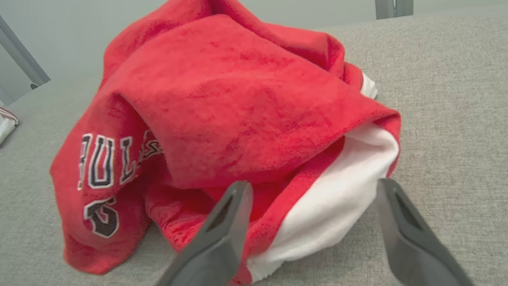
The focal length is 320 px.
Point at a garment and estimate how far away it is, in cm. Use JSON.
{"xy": [229, 103], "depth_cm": 13.0}
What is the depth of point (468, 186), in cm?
16.3
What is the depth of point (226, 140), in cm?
13.2
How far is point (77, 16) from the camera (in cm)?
76.5
